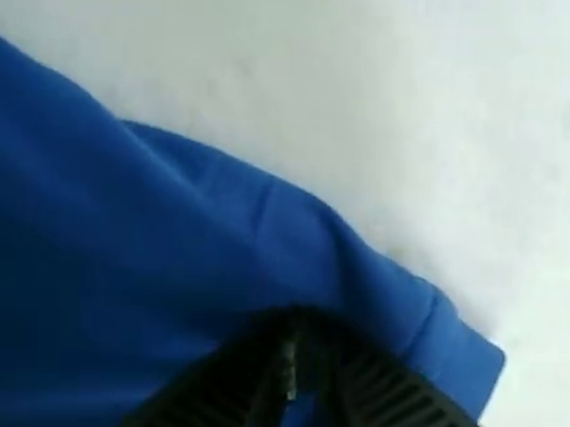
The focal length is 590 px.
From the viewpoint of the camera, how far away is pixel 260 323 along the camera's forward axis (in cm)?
12.1

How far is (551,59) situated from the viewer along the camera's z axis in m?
0.108

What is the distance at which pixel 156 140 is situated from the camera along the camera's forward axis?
0.379 feet

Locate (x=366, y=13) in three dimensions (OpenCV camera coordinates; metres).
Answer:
(0.015, -0.036, 0.108)

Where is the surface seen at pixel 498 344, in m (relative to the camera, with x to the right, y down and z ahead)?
(0.047, 0.029, 0.124)

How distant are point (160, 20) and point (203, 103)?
0.016m

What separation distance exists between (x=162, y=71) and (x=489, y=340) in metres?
0.086

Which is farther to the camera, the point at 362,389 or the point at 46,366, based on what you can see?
the point at 46,366

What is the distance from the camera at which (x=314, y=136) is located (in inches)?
4.52

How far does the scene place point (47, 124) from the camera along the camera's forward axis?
113 mm

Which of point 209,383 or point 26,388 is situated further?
point 26,388

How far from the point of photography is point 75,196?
0.116 meters

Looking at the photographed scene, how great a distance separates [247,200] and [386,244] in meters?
0.029

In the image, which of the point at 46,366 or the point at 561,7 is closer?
the point at 561,7

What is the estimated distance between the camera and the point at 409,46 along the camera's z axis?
0.358 feet

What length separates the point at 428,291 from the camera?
118 mm

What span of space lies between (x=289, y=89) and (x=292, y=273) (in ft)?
0.118

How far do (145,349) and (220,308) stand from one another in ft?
0.058

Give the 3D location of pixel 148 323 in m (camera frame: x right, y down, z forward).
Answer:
(-0.028, 0.022, 0.123)

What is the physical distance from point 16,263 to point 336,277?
0.062m

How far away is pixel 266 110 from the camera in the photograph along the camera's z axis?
0.114 meters
